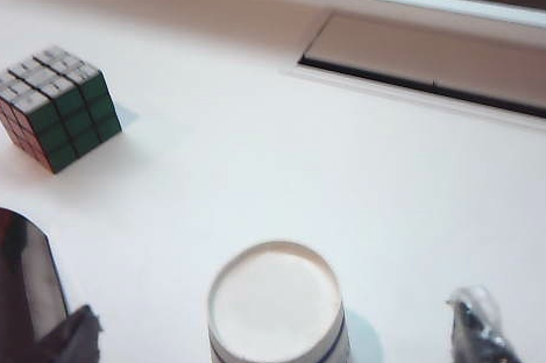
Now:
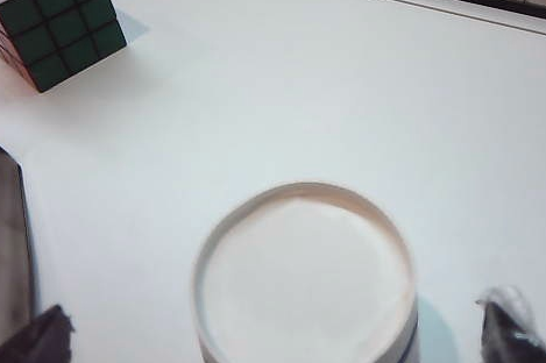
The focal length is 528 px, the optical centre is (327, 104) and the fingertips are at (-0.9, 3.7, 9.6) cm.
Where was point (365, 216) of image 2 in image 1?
[310, 260]
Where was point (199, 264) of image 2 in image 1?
[210, 294]
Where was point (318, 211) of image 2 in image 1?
[281, 258]
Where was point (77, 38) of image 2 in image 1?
[84, 130]
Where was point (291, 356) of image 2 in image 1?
[268, 344]
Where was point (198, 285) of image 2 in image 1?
[211, 307]
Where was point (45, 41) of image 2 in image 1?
[61, 134]
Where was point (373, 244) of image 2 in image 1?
[314, 277]
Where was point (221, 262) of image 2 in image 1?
[224, 292]
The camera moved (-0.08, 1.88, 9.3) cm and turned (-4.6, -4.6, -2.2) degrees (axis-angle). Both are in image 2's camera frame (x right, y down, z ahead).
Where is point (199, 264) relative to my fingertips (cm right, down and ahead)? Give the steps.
In image 1: (210, 294)
Lens distortion: small
Without the rotation = (210, 294) rotated by (4.6, 4.6, 2.2) degrees = (250, 241)
Disparity in x = 250 - 199 = 51 px
Pixels from centre = 250 - 327 = -77 px
Depth = (focal length · move right - pixels from centre · move ahead) / disparity = (528 · (-0.08) - (-77) · 9.3) / 51 = (-42.24 - (-716.1)) / 51 = 673.86 / 51 = 13.2 cm
Right of the camera = (x - centre x) · depth / focal length = (199 - 327) · 13.2 / 528 = -3.2 cm
Down from the camera = (y - centre y) · depth / focal length = (264 - 104) · 13.2 / 528 = 4.0 cm
Offset = (right, down, depth) - fingertips = (-3.2, 4.0, 13.2) - (-0.9, 3.7, 9.6) = (-2.3, 0.3, 3.6) cm
If I closed now, would that point be between the fingertips? no
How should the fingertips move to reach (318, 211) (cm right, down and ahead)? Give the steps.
In image 1: (281, 258)
Lens distortion: small
Without the rotation = (281, 258) rotated by (4.6, 4.6, 2.2) degrees = (319, 211)
Disparity in x = 319 - 318 = 1 px, too small to triangulate
Depth by eye ≈ 13.9 cm
Right of the camera = (x - centre x) · depth / focal length = (318 - 327) · 13.9 / 528 = -0.2 cm
Down from the camera = (y - centre y) · depth / focal length = (211 - 104) · 13.9 / 528 = 2.8 cm
Offset = (right, down, depth) - fingertips = (-0.2, 2.8, 13.9) - (-0.9, 3.7, 9.6) = (0.7, -0.9, 4.3) cm
If I closed now, would that point be between the fingertips? no
